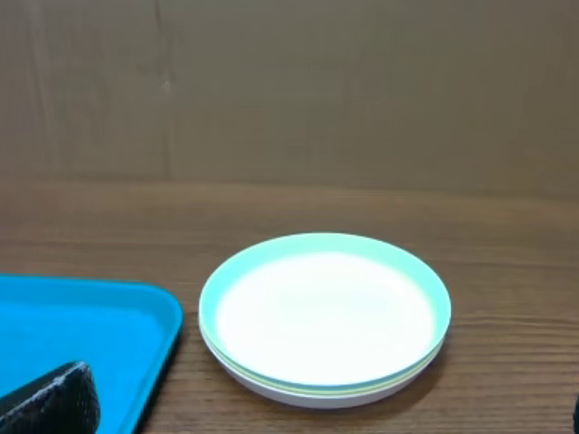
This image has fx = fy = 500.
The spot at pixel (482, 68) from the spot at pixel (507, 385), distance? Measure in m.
approximately 0.376 m
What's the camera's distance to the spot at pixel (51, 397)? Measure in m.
approximately 0.085 m
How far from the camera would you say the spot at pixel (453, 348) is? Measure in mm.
approximately 366 mm
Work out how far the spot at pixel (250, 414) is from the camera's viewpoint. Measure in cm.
approximately 31.6 cm
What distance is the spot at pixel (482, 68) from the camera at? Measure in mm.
approximately 562 mm
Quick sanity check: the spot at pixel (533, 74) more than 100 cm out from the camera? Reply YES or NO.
NO
